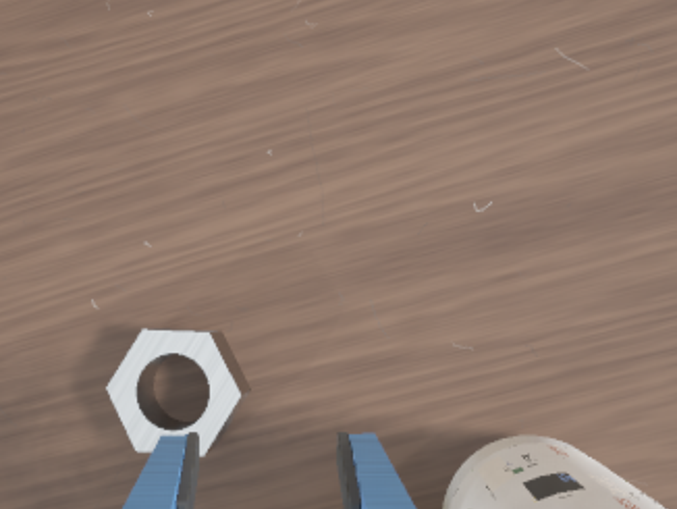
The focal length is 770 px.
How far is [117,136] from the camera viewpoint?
273 millimetres

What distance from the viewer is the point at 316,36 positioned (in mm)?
272

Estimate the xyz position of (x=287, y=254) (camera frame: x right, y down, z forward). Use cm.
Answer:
(-1.8, 0.0, 26.7)

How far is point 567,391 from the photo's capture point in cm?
26.0

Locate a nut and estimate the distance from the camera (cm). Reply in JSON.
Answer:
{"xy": [144, 399], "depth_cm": 25.3}

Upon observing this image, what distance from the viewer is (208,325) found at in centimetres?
26.6

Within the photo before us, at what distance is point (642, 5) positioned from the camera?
267mm

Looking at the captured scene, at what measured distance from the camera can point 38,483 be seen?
265 millimetres

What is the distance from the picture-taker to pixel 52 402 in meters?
0.267

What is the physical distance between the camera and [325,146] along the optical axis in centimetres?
26.9
